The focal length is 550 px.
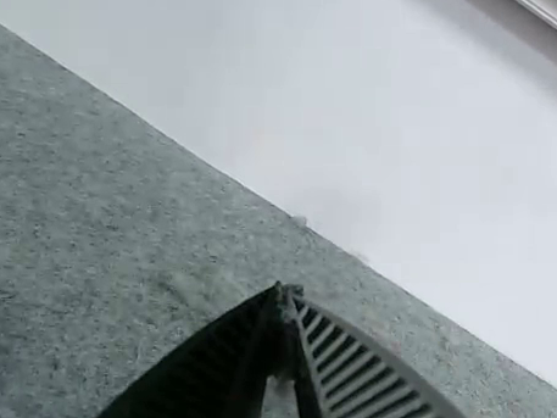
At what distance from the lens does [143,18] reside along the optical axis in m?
0.464

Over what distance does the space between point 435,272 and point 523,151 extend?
0.412ft

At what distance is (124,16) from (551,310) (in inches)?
17.35

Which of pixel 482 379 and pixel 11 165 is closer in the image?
pixel 11 165

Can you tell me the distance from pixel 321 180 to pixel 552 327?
24.3 cm

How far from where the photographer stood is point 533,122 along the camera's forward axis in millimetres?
420

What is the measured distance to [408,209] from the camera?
46.5cm

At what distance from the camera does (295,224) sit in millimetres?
482

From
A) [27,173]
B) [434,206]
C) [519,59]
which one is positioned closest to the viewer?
[27,173]

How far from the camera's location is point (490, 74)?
41.6 centimetres

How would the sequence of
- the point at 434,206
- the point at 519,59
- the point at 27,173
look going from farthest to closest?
the point at 434,206 > the point at 519,59 > the point at 27,173

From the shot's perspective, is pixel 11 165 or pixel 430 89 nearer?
pixel 11 165

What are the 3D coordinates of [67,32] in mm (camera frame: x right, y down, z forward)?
(-179, -150, 482)

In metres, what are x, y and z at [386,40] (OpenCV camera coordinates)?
(0.084, -0.129, 0.425)

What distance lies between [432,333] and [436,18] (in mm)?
250

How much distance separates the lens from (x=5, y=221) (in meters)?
0.307

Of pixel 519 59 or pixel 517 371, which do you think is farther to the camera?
pixel 517 371

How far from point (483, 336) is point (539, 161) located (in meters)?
0.168

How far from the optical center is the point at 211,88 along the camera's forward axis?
18.44 inches

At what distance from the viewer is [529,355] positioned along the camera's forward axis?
1.601ft

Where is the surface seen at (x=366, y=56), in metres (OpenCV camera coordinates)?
(0.069, -0.119, 0.431)

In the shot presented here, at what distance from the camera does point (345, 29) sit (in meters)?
0.429

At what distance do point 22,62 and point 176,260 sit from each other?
9.19 inches
